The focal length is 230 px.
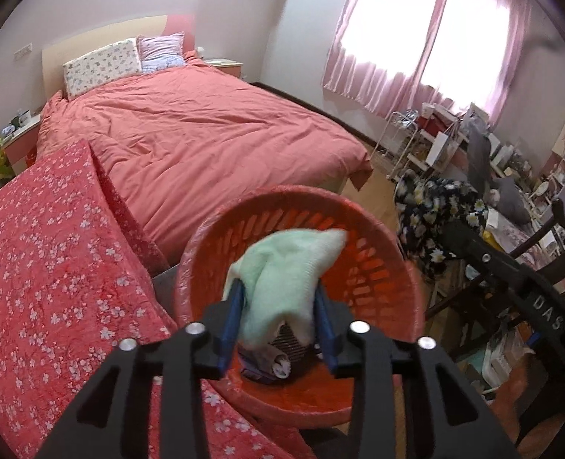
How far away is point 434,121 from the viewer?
4.308 feet

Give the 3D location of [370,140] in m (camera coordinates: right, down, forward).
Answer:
(0.929, -0.940, 2.163)

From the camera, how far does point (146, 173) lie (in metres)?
0.58

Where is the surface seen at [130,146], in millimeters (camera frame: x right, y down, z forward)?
(-558, -305, 665)

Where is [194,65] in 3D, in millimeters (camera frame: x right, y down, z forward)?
(-751, -1425, 1495)

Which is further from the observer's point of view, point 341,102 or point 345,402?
point 341,102

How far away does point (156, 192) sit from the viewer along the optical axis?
543 millimetres

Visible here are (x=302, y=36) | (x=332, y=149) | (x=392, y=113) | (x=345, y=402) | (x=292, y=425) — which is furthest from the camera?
(x=302, y=36)

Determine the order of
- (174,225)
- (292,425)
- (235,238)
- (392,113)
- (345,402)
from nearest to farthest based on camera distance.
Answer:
1. (292,425)
2. (345,402)
3. (235,238)
4. (174,225)
5. (392,113)

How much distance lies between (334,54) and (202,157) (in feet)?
6.87

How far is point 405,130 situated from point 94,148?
198.6 centimetres

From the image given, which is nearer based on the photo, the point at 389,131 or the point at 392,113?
the point at 392,113

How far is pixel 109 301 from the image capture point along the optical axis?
146 mm

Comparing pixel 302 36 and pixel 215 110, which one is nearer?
pixel 215 110

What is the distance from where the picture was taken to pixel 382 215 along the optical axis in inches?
57.87

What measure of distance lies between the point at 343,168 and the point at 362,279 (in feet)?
2.35

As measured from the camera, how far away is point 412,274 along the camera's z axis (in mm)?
246

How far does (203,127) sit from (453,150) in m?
1.63

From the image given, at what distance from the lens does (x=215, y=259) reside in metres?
0.26

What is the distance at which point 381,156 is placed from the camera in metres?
1.99

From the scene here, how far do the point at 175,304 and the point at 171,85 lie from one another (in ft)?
5.04

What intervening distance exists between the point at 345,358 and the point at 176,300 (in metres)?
0.16

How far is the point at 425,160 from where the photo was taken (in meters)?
1.52
